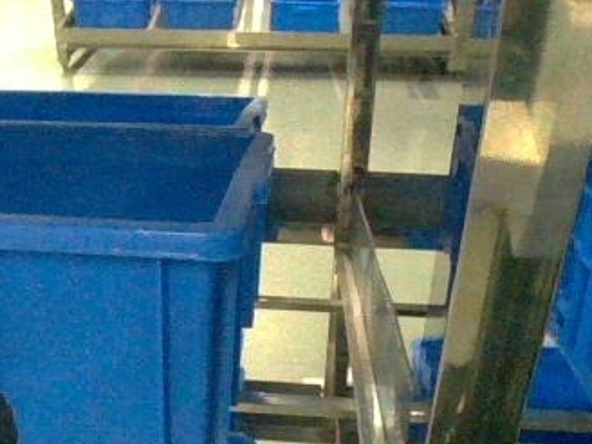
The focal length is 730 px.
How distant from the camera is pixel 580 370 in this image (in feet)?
1.865

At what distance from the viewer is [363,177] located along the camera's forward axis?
1057 millimetres

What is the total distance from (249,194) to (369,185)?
0.648m

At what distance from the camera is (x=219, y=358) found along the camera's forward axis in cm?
41.0

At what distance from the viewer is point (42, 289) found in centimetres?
37.8

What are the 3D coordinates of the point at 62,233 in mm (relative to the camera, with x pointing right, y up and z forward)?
(-117, -6, 359)

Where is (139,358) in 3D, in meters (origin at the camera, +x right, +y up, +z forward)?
(-0.085, -0.074, 0.387)

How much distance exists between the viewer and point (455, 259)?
278 millimetres

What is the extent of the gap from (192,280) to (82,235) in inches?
2.37

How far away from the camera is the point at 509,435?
12.00 inches

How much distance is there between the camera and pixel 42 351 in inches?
15.37

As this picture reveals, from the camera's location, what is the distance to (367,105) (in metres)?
1.012

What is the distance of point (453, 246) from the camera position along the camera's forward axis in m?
0.285

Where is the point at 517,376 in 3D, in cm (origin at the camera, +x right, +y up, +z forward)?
(8.7, -6.2, 29.2)

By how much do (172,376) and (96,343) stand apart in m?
0.045

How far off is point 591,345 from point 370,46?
21.80 inches

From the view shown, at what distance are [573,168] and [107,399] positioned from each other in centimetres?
27.2
